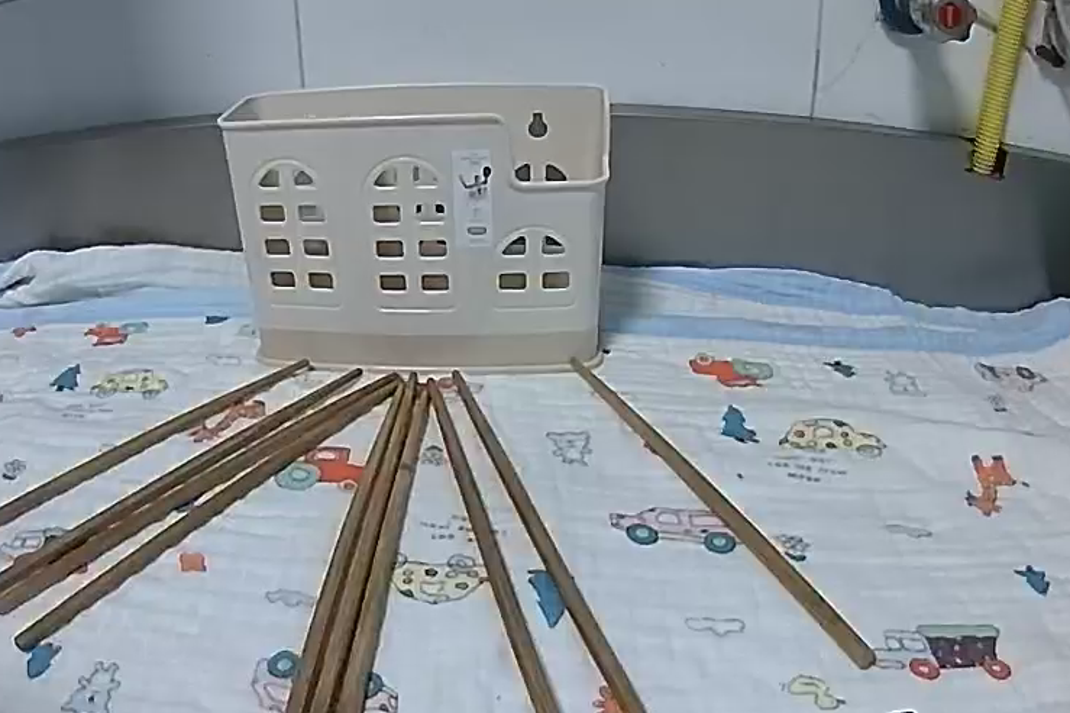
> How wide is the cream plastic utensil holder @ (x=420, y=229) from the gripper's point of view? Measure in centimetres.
18.7 cm.
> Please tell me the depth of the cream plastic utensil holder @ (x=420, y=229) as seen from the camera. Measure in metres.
0.433 m.
